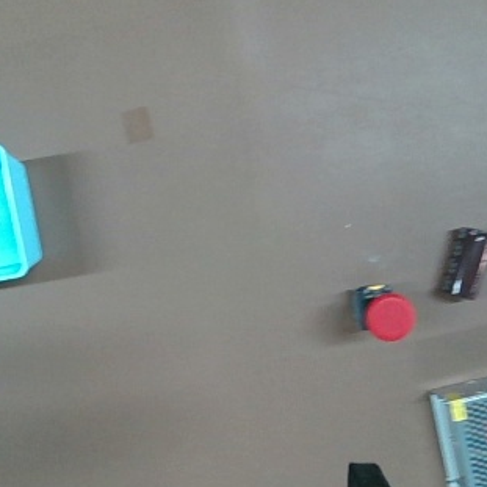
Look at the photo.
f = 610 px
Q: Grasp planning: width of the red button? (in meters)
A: approx. 0.04 m
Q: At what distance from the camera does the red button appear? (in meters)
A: approx. 0.48 m
